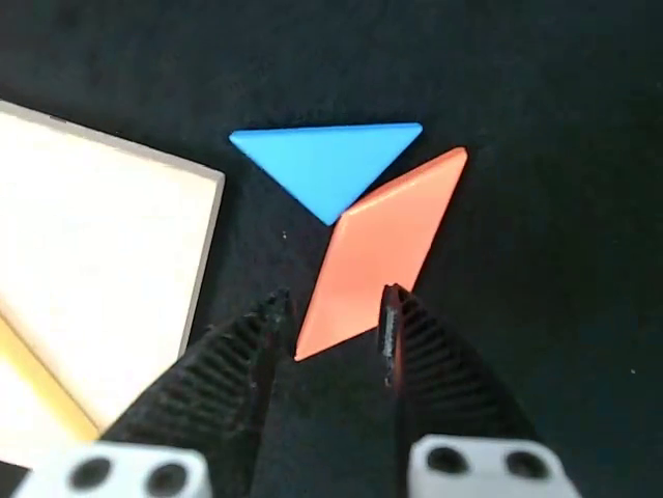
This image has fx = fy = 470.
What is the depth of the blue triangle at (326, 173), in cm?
12.6
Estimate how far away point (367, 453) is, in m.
0.167
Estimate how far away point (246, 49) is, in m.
0.117
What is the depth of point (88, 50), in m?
0.118
